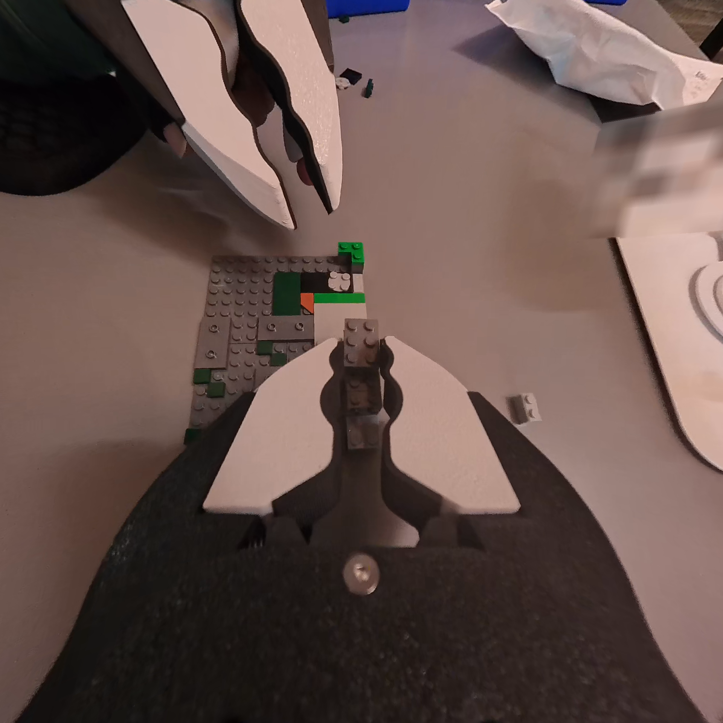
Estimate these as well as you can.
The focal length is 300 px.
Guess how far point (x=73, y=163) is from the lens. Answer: 206mm
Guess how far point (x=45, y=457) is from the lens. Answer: 147mm
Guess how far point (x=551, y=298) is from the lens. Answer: 211mm
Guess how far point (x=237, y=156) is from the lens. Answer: 131mm
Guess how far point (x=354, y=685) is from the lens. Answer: 39mm
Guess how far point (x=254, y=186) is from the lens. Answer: 137mm
